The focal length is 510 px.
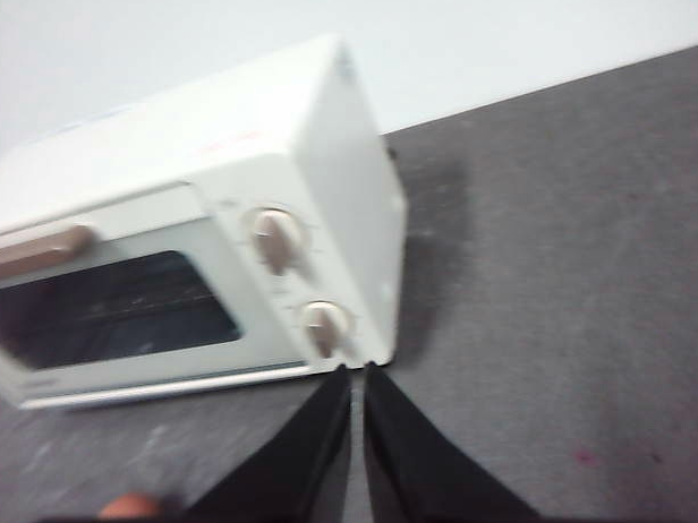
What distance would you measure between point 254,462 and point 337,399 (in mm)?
25

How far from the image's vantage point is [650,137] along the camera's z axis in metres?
0.519

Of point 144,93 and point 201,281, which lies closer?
point 201,281

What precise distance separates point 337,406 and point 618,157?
51.4 cm

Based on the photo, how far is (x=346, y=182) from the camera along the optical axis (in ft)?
1.114

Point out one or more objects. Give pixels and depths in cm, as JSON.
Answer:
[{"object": "egg", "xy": [129, 508], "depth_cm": 33.6}]

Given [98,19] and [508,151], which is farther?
[98,19]

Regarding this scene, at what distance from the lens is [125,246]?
0.327 metres

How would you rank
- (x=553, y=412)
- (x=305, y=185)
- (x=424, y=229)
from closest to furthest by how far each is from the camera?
(x=305, y=185) → (x=553, y=412) → (x=424, y=229)

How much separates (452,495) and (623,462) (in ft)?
0.889

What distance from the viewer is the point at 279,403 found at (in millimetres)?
408

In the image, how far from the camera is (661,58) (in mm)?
644

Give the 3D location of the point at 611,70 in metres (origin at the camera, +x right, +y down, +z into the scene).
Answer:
(0.344, -0.251, 0.666)

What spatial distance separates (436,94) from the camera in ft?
2.353

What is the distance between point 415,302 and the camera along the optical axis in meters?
0.446

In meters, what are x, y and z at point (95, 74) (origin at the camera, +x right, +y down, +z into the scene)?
(-0.373, -0.277, 0.759)

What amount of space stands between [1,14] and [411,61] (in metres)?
0.580

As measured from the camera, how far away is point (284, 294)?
0.333 m
